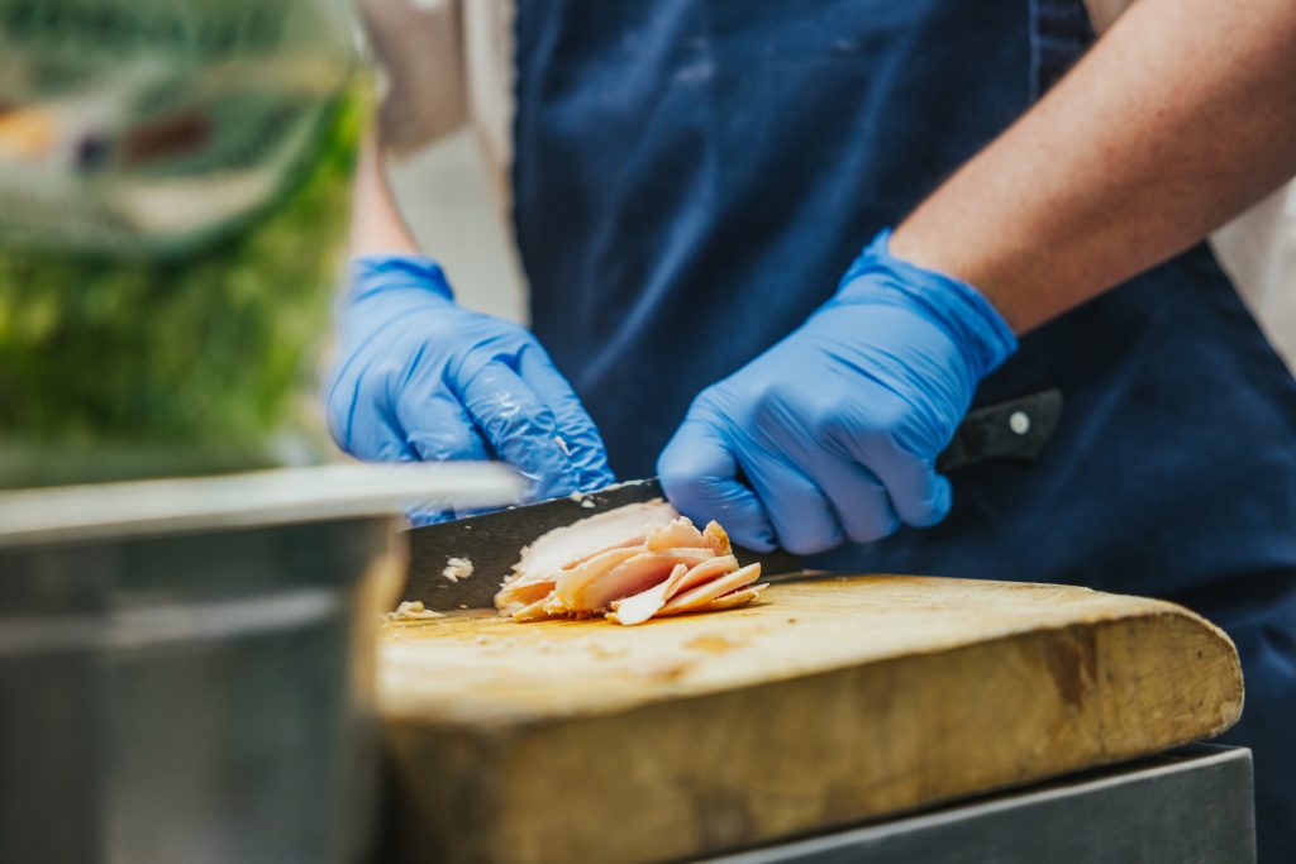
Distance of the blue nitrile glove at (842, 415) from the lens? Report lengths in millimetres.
It's 916 millimetres away.
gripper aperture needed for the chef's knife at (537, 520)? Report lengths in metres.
Looks like 0.054 metres.
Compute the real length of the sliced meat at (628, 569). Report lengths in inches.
About 4.4 inches, I think.
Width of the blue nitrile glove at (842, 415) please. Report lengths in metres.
About 0.115 metres.
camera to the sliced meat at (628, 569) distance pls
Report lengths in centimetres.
Close to 84.0 centimetres.
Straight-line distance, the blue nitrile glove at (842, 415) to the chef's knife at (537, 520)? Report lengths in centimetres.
About 15.2 centimetres, straight-line.
